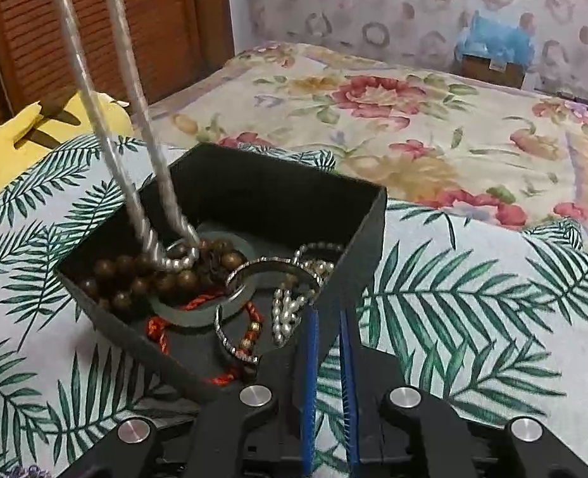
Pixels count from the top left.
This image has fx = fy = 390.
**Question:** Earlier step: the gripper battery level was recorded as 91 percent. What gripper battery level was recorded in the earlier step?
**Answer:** The recorded gripper battery level was 91 percent.

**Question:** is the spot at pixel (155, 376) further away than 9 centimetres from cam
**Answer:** yes

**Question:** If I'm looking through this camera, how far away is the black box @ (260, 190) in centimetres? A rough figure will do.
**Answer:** About 24 centimetres from the camera.

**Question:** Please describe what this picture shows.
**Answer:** An open black box holding bracelets and beaded jewellery rests on a white fabric with green leaves, with a shiny strand hanging into the box and a floral fabric behind it.

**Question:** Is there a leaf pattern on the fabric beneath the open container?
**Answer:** Yes, there is.

